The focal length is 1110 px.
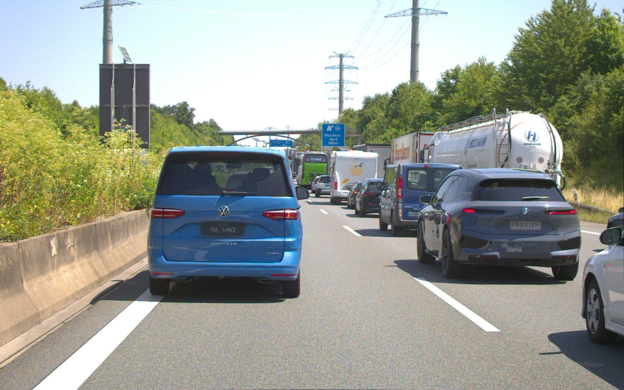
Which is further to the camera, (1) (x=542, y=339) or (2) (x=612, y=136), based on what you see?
(2) (x=612, y=136)

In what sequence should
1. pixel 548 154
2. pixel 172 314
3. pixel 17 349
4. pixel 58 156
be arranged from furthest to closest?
1. pixel 548 154
2. pixel 58 156
3. pixel 172 314
4. pixel 17 349

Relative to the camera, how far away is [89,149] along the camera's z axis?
587 inches

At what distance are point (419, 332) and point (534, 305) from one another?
305 cm

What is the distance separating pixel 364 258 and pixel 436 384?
41.0 ft

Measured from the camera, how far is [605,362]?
30.9 feet

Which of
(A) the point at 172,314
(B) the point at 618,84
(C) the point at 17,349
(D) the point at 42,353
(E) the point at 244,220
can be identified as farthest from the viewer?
(B) the point at 618,84

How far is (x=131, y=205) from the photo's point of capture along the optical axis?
69.1 ft

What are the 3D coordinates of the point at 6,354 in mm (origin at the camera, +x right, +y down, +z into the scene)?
(-2628, 1400, 9632)

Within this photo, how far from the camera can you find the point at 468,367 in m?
9.00

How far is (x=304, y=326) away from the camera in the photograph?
1128cm

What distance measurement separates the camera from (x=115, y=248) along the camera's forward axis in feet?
56.7

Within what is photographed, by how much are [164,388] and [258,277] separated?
5072mm

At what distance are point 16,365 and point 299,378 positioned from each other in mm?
2415

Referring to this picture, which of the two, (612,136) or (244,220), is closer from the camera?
(244,220)

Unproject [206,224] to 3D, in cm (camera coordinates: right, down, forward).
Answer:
(-121, 39, 1305)

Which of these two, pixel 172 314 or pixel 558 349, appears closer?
pixel 558 349

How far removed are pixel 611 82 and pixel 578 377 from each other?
7162 cm

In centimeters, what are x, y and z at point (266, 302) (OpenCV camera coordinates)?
(-52, 133, 1343)

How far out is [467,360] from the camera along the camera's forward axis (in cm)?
944

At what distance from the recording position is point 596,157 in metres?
71.1

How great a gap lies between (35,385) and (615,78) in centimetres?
7352

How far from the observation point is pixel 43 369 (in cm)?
859
